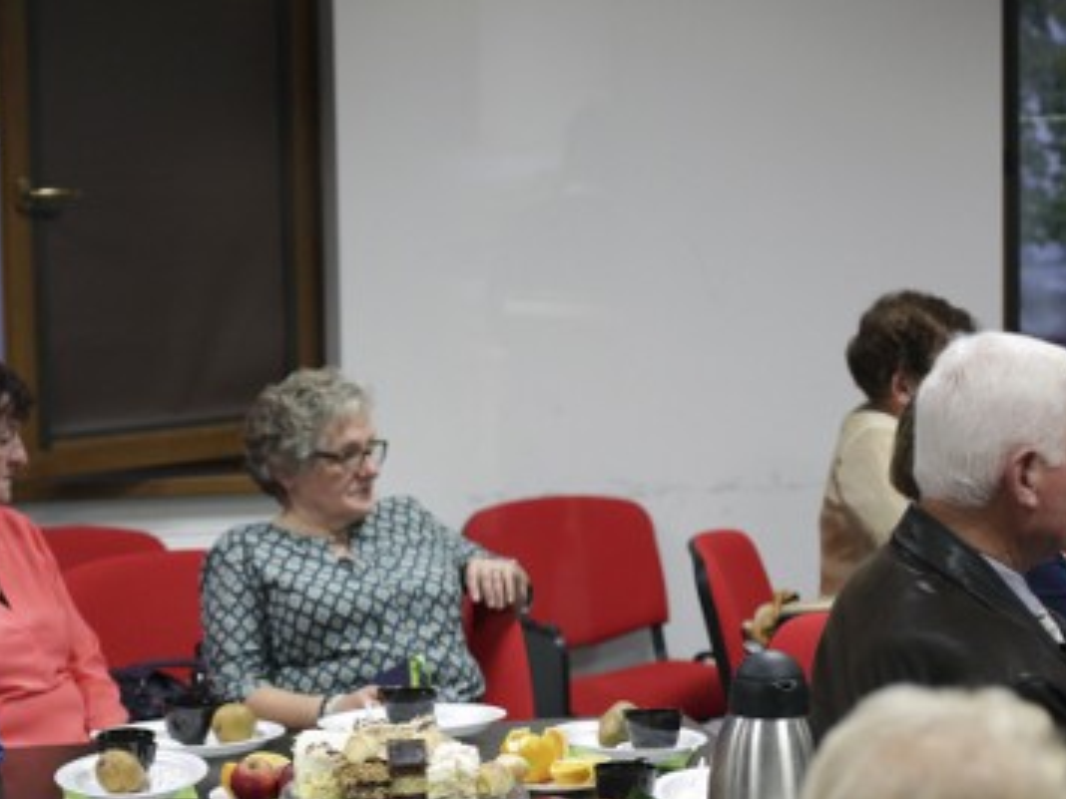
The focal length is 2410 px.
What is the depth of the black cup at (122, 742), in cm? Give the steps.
Edge pixels: (93, 739), (155, 758)
Actual span: about 9.2 cm
Apparent span = sqrt((155 - 93)^2 + (758 - 739)^2) = 65 px
Distance from the camera = focal length * actual span / apparent span = 2410 * 9.2 / 65 = 341.1 cm
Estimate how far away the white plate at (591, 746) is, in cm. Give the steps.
Edge pixels: (561, 732), (708, 743)
Actual span: about 21.0 cm
Apparent span = sqrt((708 - 561)^2 + (743 - 732)^2) = 147 px
Distance from the camera = focal length * actual span / apparent span = 2410 * 21.0 / 147 = 344.3 cm
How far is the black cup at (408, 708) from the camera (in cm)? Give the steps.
Edge pixels: (381, 704), (436, 704)
Actual span: about 8.0 cm
Apparent span = 436 - 381 = 55 px
Distance from the camera = focal length * actual span / apparent span = 2410 * 8.0 / 55 = 350.5 cm
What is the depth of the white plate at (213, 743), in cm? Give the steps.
Edge pixels: (130, 725), (281, 728)
Actual span: about 22.6 cm
Apparent span = sqrt((281 - 130)^2 + (728 - 725)^2) = 151 px
Distance from the camera = focal length * actual span / apparent span = 2410 * 22.6 / 151 = 360.7 cm
